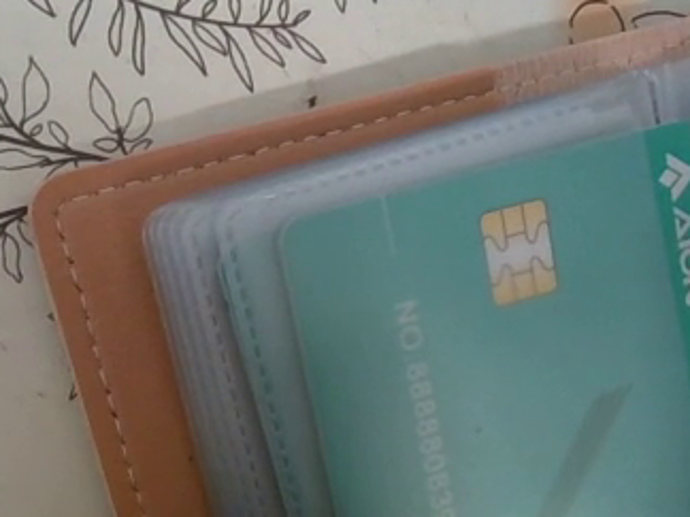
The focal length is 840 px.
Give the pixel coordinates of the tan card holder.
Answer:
[96, 373]

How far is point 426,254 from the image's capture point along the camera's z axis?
0.096 metres

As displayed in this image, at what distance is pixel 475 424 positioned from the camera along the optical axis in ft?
0.329

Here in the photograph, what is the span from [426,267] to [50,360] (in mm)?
44

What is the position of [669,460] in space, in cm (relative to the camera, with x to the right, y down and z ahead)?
(4.1, 2.6, 11.1)

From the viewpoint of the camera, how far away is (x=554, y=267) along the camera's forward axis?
0.102m

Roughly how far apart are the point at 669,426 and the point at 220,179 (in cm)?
6.4

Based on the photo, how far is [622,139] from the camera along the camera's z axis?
0.341ft

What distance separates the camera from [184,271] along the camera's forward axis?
90 millimetres

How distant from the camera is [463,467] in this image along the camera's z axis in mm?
100

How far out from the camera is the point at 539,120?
0.341ft

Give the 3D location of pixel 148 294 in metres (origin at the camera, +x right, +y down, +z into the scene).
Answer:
(-0.023, 0.004, 0.094)

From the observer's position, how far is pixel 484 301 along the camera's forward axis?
0.099 meters

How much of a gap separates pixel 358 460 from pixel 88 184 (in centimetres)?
4.4

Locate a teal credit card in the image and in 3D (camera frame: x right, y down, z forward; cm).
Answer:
(501, 373), at (1.8, 1.3, 10.1)
